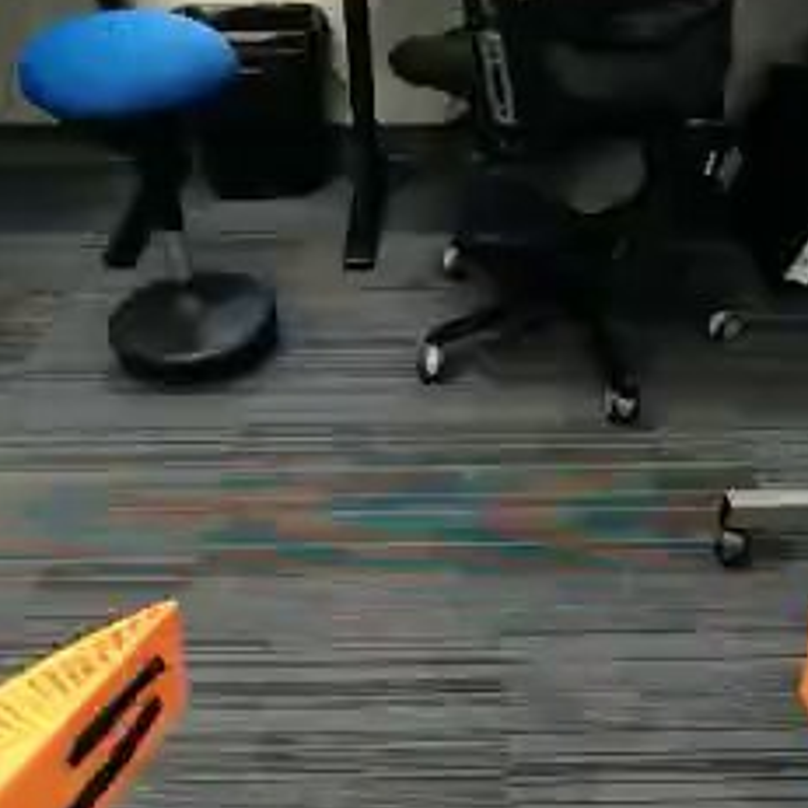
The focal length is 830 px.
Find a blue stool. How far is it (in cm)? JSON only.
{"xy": [131, 75], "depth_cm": 123.4}
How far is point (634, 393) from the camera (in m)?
1.53
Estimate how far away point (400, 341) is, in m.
1.75
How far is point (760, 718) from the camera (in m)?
1.10
